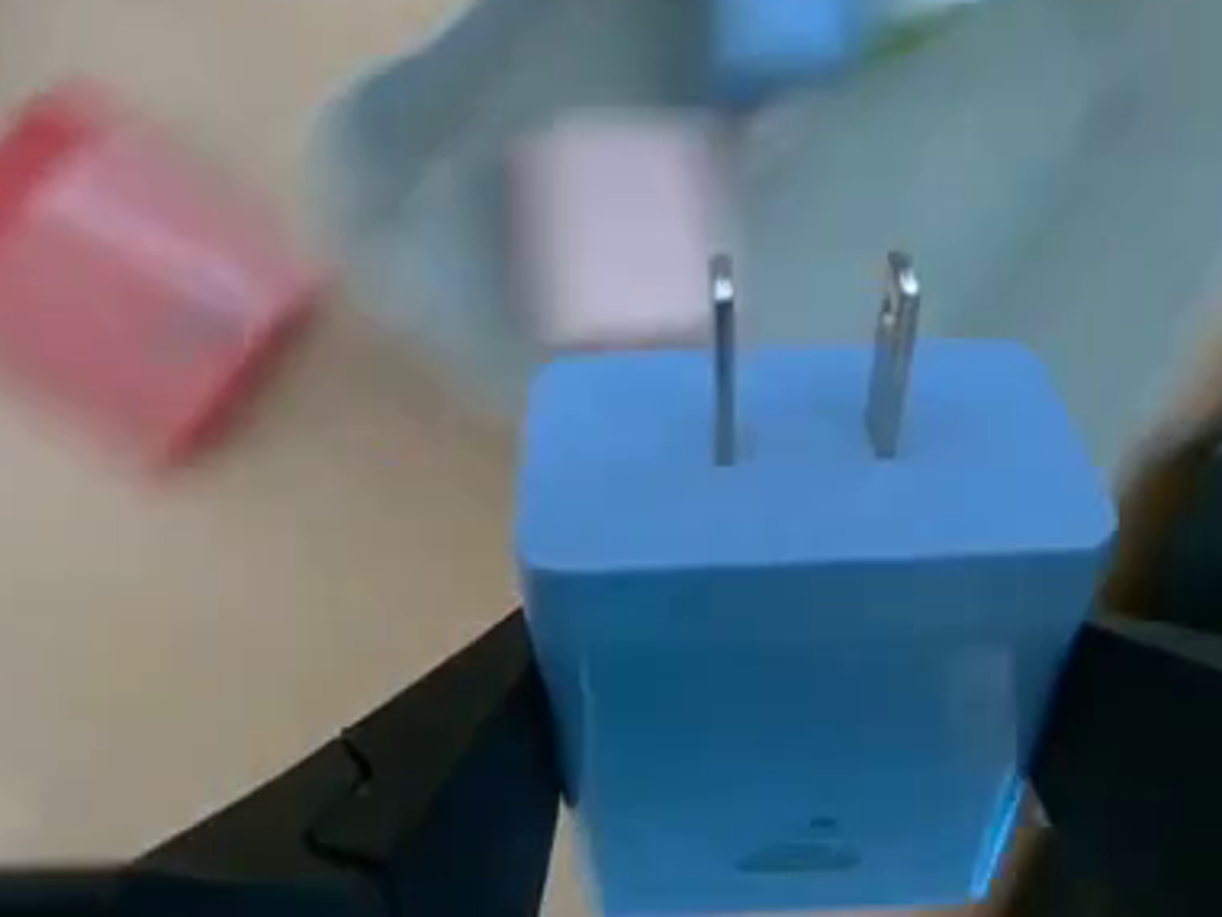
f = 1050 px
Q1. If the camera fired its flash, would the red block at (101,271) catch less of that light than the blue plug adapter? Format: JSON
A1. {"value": "yes"}

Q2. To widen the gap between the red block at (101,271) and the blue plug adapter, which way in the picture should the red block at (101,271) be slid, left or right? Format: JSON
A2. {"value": "left"}

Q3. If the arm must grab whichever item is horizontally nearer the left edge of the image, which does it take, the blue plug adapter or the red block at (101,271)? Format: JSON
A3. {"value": "the red block"}

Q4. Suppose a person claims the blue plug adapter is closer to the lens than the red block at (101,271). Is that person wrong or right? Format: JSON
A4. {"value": "right"}

